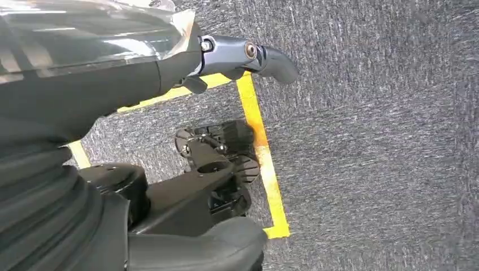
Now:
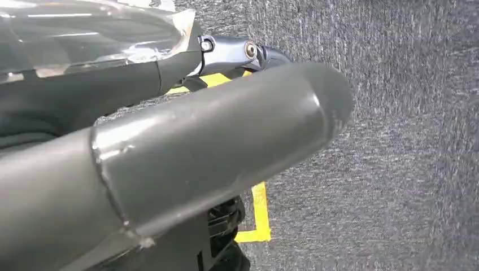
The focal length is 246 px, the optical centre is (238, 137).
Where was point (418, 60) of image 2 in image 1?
[419, 30]
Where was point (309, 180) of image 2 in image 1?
[321, 169]
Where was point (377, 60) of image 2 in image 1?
[375, 36]
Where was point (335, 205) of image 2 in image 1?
[352, 192]
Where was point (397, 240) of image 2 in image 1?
[424, 222]
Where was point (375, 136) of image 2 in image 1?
[384, 115]
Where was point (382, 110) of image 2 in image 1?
[387, 87]
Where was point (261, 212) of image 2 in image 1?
[276, 207]
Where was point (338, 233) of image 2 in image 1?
[359, 221]
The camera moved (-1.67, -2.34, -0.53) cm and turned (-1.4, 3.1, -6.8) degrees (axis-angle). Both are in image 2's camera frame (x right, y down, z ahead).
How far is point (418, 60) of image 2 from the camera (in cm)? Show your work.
Same point in image 1: (419, 30)
Lens distortion: small
Corrected for the turn = (419, 30) rotated by (1.4, -3.1, 6.8) degrees = (412, 48)
Shift in y = 48 - 60 = -12 px
Pixels from centre = 48 - 137 = -89 px
Depth = (focal length * move down - pixels from centre * move ahead) / shift = (246 * (-2.34) - (-89) * (-0.53)) / (-12) = (-575.64 - 47.17) / (-12) = -622.81 / (-12) = 51.9 cm
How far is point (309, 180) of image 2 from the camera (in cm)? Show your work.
Same point in image 1: (321, 169)
Lens distortion: small
Corrected for the turn = (321, 169) rotated by (1.4, -3.1, 6.8) degrees = (302, 171)
Shift in y = 171 - 180 = -9 px, too small to triangulate
Depth by eye: about 61.5 cm
